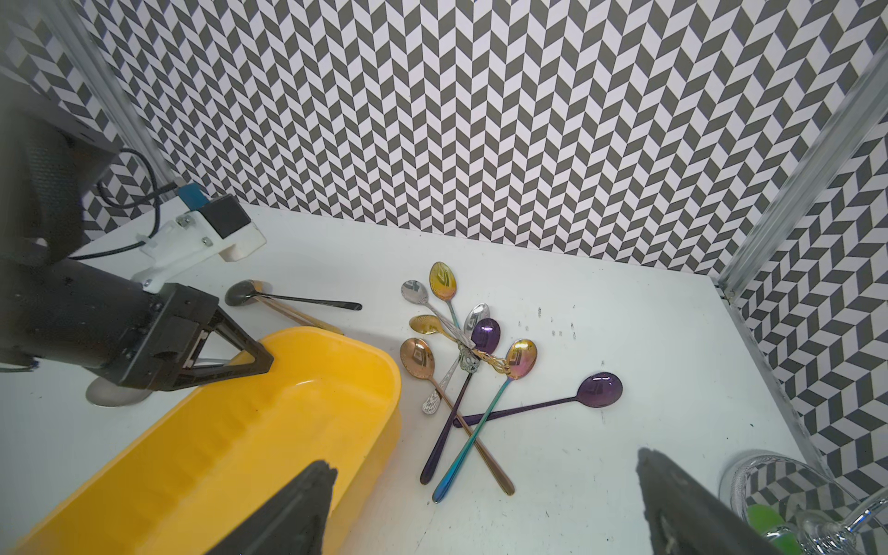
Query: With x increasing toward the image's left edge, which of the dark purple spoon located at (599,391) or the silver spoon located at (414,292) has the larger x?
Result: the silver spoon
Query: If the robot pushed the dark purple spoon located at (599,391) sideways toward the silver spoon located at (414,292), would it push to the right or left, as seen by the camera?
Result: left
